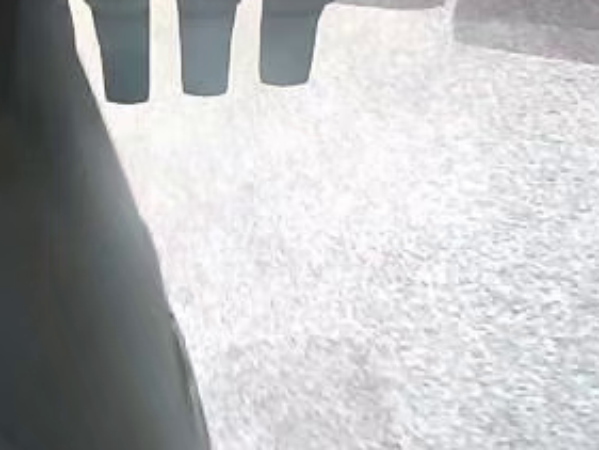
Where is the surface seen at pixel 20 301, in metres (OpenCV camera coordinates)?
(-0.032, 0.009, 0.070)

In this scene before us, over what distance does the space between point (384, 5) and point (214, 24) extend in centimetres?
63.5

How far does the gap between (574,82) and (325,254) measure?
269mm

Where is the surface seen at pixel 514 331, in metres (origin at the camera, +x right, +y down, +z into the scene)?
(0.153, 0.076, 0.537)

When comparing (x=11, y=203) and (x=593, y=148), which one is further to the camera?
(x=593, y=148)

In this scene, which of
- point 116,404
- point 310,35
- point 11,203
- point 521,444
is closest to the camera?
point 11,203

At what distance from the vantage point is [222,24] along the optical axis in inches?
4.46

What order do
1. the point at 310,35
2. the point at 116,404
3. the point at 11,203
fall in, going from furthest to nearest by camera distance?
the point at 310,35
the point at 116,404
the point at 11,203

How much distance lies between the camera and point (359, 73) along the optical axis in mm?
669

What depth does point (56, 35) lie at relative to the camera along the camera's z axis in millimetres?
64

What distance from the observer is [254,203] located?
618 mm

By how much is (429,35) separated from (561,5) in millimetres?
119

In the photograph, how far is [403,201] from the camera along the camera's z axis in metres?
0.597

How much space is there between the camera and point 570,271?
1.807ft

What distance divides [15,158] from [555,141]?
593 millimetres

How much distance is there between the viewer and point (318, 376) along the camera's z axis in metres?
0.544

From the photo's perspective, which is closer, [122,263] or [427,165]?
[122,263]

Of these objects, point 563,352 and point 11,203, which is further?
point 563,352

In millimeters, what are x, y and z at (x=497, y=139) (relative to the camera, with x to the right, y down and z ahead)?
(169, -77, 611)

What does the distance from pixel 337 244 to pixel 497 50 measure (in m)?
0.249

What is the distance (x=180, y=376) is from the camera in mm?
104

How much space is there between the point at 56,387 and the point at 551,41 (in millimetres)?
655

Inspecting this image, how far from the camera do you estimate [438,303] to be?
0.555m
